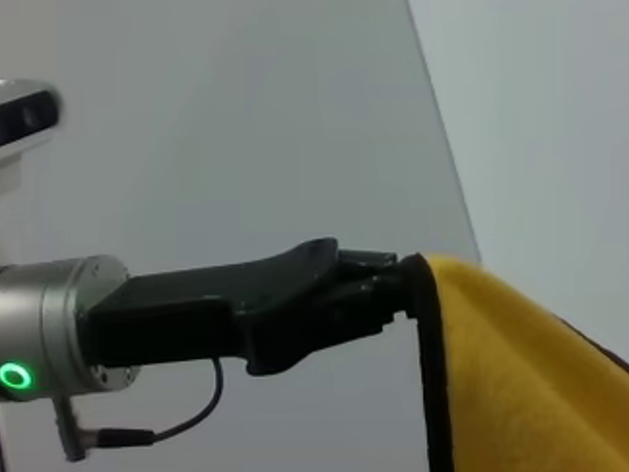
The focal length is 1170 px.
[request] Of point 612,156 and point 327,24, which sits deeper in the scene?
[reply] Point 327,24.
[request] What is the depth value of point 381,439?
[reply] 87.4 cm.
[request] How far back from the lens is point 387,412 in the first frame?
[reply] 88.4 cm.
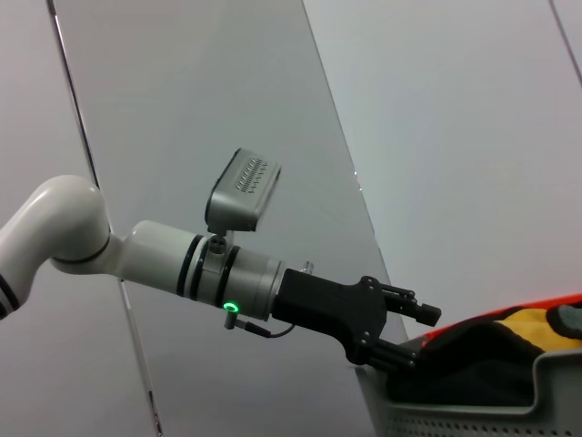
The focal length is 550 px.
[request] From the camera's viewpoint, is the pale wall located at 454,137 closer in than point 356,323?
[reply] No.
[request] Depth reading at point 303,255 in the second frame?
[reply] 83.4 cm.
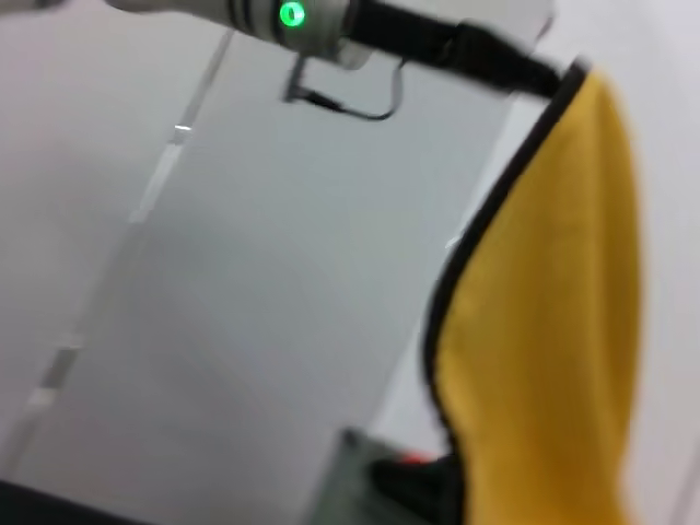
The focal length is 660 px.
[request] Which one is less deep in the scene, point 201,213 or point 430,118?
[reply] Point 201,213.
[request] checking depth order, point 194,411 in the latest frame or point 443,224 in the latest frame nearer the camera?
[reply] Point 194,411 in the latest frame.
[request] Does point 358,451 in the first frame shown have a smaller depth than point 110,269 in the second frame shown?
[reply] No.
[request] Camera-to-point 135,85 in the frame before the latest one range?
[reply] 83.2 cm.
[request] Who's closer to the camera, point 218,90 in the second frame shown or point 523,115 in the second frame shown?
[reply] Point 523,115 in the second frame shown.
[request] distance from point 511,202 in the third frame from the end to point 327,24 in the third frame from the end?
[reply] 22.5 cm.
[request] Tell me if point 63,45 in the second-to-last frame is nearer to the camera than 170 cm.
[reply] Yes.
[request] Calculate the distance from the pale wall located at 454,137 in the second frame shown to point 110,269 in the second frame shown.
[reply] 45.8 cm.
